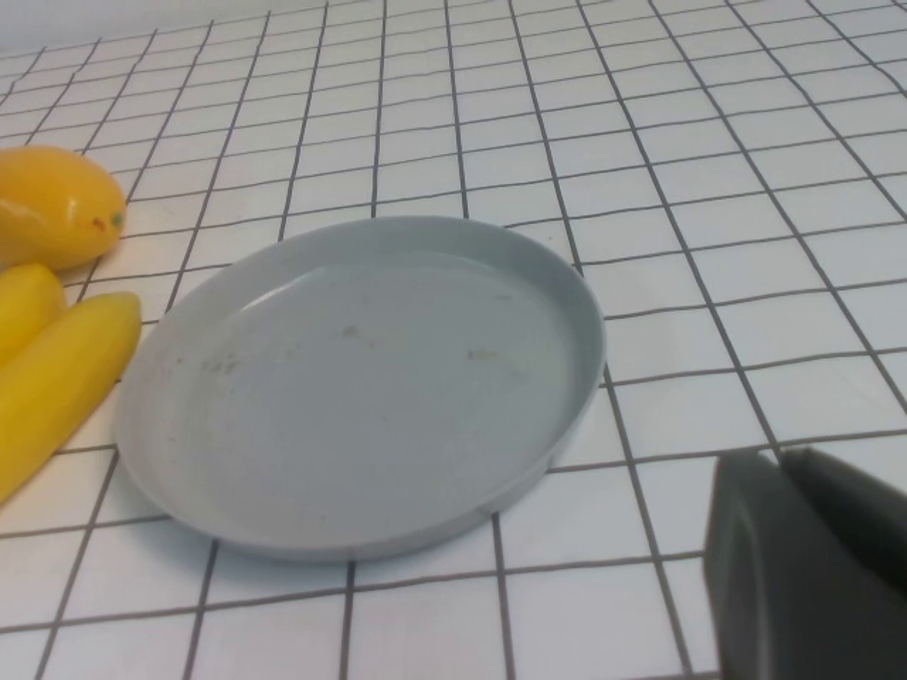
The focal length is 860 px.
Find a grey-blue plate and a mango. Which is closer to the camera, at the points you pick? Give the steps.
Grey-blue plate: at (360, 383), depth ≈ 35.6 cm
Mango: at (53, 203), depth ≈ 41.8 cm
Compare the depths: 35.6 < 41.8
Closer to the camera: grey-blue plate
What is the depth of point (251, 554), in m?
0.297
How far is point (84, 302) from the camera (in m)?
0.381
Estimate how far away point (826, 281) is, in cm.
37.2
